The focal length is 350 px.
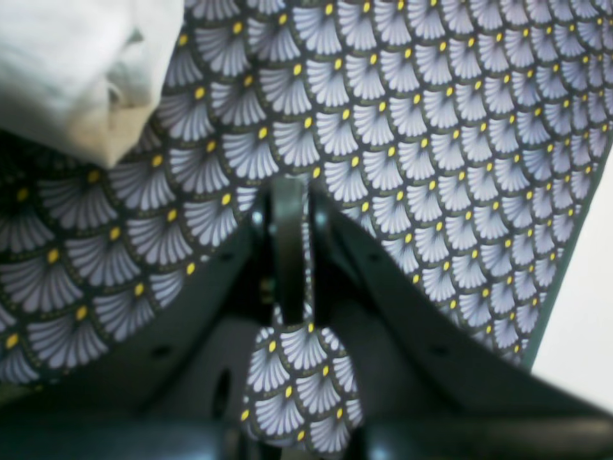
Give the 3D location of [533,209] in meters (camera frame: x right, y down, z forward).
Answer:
(0.174, -0.016, 0.271)

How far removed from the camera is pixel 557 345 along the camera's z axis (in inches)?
11.54

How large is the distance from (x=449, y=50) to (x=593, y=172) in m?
0.177

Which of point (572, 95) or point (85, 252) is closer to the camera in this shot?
point (85, 252)

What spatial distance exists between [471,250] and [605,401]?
9.14 inches

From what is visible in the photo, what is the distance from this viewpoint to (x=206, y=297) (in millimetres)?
72

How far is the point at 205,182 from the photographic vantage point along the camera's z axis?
17.6 centimetres

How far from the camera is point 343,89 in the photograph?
203 millimetres

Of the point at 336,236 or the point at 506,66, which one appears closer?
the point at 336,236

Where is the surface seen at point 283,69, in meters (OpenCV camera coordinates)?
(-0.013, -0.086, 0.188)

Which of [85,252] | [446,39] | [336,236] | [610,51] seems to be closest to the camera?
[336,236]

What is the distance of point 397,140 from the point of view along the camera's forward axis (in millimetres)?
219

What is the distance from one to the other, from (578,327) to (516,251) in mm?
109

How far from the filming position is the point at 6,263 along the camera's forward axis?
146 millimetres

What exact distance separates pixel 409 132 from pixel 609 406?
336 millimetres

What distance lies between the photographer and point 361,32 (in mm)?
205

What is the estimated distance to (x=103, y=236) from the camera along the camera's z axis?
16.0cm

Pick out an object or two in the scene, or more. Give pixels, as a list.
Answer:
- T-shirt [33, 71]
